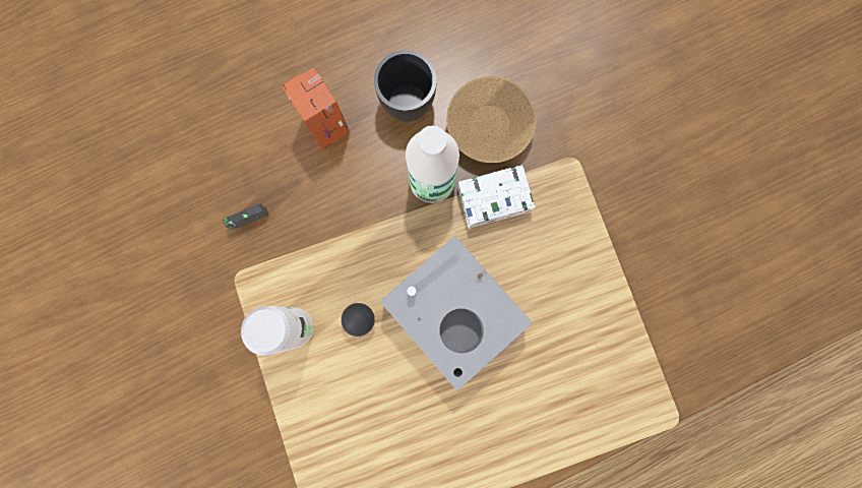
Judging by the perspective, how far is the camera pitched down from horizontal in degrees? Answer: about 83 deg
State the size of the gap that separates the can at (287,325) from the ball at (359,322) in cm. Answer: about 4 cm
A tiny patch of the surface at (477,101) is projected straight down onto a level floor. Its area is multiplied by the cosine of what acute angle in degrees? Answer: about 39 deg
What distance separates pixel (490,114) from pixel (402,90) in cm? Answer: about 13 cm
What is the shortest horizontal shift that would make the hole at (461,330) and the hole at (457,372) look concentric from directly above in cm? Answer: about 5 cm
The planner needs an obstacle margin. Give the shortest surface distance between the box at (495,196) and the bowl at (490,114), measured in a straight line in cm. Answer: about 1 cm
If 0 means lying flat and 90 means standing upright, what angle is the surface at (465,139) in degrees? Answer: about 40 deg
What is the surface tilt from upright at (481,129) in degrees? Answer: about 90 deg
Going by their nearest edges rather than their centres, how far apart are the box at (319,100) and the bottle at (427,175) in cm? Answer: about 10 cm
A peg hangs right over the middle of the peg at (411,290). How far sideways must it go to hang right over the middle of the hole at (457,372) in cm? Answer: about 11 cm
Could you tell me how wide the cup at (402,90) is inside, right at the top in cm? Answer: about 7 cm
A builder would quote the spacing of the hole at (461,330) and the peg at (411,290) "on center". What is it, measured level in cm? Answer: about 7 cm
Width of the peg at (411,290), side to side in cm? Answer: about 1 cm
